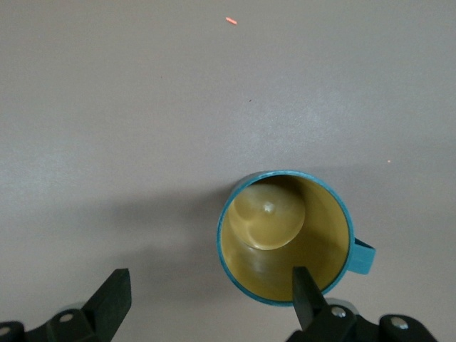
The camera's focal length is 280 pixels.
Is the cup at pixel (271, 214) left or right of the robot hand?
Answer: Right.
To aim straight at the cup at pixel (271, 214), how far up or down in the gripper's own frame should the gripper travel? [cm] Roughly is fine. Don't use digits.
Answer: One centimetre up.
Is the gripper going to be short of the cup at pixel (271, 214) even after moving 5 centimetres in the direction it points?
Answer: Yes.
